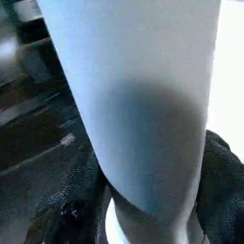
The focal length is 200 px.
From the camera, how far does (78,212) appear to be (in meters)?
0.07

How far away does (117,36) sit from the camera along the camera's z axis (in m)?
0.04

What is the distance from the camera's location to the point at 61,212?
0.06 metres

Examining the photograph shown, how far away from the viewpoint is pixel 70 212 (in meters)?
0.06

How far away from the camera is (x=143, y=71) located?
0.05 m

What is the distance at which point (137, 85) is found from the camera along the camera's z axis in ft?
0.17

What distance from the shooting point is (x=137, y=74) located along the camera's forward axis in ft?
0.16

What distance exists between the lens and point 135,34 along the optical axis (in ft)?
0.15
